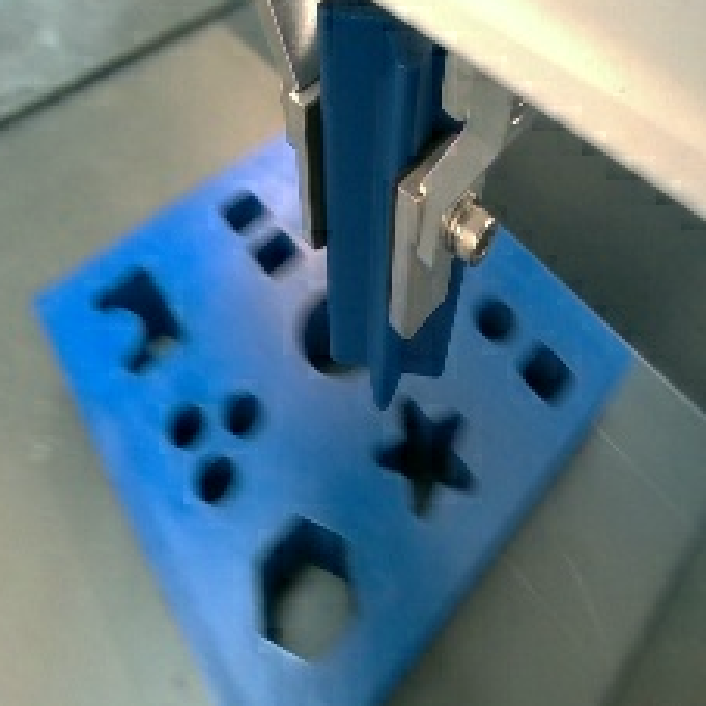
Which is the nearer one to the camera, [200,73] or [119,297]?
[119,297]

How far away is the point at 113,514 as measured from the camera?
0.260 m

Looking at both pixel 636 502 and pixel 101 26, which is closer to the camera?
pixel 636 502

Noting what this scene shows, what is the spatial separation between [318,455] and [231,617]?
0.063m

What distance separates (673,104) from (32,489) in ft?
1.013

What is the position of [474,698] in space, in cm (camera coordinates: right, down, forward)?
(5.6, 12.0, 22.4)

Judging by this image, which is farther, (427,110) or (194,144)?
(194,144)

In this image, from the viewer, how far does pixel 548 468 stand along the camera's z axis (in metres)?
0.221

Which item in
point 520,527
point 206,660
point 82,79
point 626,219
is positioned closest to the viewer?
point 206,660

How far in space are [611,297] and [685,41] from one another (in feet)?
0.928

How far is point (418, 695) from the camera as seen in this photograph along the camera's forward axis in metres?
0.224

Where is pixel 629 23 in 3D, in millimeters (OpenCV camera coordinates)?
(36, -32, 63)

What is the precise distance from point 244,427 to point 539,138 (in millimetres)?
234

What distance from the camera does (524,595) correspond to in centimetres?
24.4

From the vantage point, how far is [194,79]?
0.434 meters

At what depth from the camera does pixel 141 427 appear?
22.7 centimetres

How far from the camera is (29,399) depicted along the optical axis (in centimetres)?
28.9

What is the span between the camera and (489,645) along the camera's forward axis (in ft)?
0.766

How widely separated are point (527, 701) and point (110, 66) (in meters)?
0.487

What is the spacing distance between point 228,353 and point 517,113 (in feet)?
0.601

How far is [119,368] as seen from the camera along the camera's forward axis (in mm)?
240

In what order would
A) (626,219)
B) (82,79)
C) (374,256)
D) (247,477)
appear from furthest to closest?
(82,79), (626,219), (247,477), (374,256)

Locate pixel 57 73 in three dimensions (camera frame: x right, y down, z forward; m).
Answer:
(-0.257, -0.183, 0.417)
